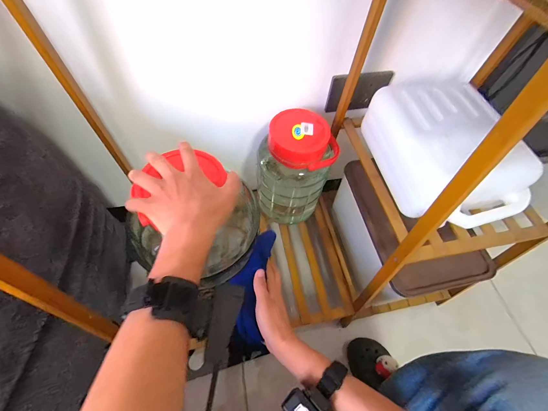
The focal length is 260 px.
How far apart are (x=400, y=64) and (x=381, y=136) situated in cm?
23.3

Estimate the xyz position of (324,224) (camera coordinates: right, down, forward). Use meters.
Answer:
(0.145, 0.054, 0.733)

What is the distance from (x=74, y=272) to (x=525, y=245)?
0.833m

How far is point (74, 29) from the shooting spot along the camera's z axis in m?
0.382

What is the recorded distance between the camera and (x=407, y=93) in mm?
454

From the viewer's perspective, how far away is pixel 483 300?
30.22 inches

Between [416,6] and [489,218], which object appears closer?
[489,218]

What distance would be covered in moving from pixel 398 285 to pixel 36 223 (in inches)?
24.63

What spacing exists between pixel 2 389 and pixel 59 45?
46.8cm

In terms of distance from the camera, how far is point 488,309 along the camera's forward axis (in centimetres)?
76.4

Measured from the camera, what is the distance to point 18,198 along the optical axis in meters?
0.357

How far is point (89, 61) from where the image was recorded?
1.380 feet

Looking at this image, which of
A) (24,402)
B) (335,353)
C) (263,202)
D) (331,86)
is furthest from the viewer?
(335,353)

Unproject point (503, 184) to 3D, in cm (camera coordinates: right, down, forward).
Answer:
(36.7, -3.4, 41.1)

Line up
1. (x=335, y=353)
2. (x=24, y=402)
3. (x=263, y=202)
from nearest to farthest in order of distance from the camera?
(x=24, y=402), (x=263, y=202), (x=335, y=353)

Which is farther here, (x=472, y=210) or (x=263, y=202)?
(x=263, y=202)

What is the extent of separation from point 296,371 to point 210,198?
0.281 m

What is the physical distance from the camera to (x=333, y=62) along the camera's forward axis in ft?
1.729

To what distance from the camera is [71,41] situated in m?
0.393

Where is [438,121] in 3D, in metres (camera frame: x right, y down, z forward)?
(0.267, -0.135, 0.417)

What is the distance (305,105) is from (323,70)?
0.283 ft

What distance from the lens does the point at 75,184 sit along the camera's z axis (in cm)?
48.8
